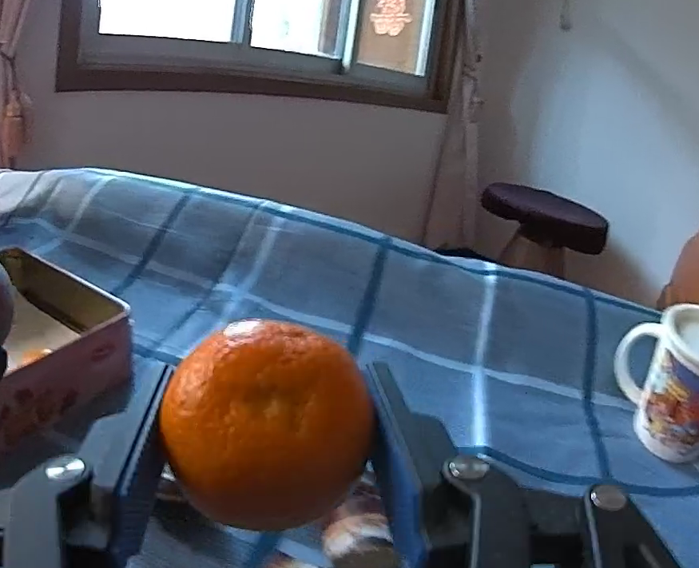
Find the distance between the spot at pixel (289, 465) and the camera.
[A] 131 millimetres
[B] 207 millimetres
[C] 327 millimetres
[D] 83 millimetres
[D]
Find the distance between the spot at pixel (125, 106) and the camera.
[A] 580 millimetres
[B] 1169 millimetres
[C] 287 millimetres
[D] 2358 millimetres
[B]
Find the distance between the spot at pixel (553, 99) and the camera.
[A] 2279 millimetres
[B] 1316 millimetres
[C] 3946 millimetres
[A]
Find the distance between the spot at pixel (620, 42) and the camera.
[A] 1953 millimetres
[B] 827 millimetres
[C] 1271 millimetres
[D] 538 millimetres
[A]
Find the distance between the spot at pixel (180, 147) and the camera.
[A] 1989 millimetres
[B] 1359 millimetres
[B]
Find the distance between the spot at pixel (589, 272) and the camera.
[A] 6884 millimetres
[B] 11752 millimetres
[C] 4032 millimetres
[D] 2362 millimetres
[D]
